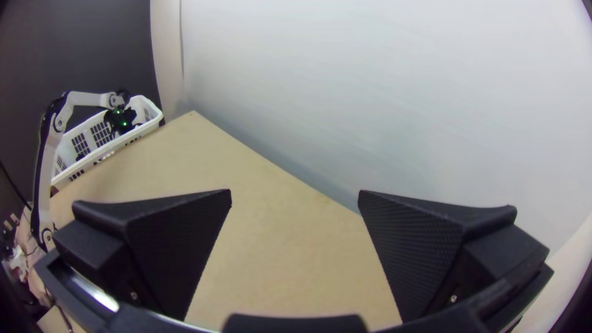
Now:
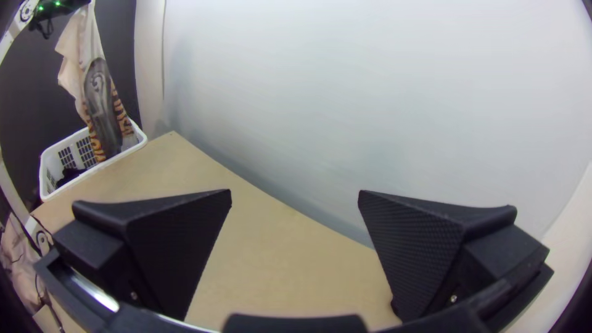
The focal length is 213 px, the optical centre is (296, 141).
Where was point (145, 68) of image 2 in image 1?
[163, 47]
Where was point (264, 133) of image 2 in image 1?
[294, 112]
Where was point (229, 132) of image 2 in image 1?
[255, 110]
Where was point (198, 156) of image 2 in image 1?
[220, 137]
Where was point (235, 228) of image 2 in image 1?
[261, 219]
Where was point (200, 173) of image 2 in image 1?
[222, 156]
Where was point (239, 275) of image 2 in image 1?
[265, 274]
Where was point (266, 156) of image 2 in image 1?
[295, 137]
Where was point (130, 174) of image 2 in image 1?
[145, 158]
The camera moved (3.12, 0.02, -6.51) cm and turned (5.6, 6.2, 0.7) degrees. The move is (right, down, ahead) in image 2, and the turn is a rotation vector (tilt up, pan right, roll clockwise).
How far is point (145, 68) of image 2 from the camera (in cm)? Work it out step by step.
Match in image 1: (163, 47)
Lens distortion: too large to triangulate
Depth by eye ≈ 108.5 cm
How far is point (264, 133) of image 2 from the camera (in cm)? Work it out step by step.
Match in image 1: (294, 112)
Lens distortion: small
Corrected for the turn = (294, 112) rotated by (-5.6, -6.2, -0.7) degrees = (271, 133)
Disparity in x = 271 - 264 = 7 px, too small to triangulate
Depth by eye ≈ 71.3 cm
